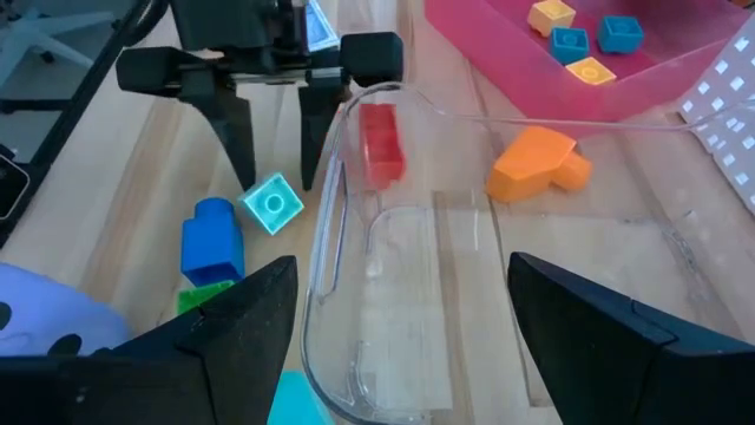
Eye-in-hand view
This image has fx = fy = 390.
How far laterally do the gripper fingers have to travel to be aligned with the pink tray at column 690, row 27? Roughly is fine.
Best guess: 11 inches to the right.
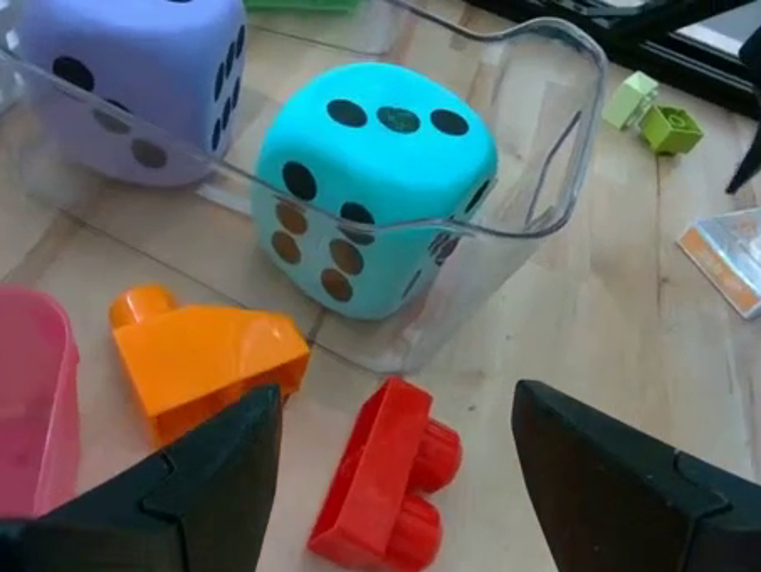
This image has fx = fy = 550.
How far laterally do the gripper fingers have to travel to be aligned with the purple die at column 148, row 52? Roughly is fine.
Best guess: 4 inches to the left.
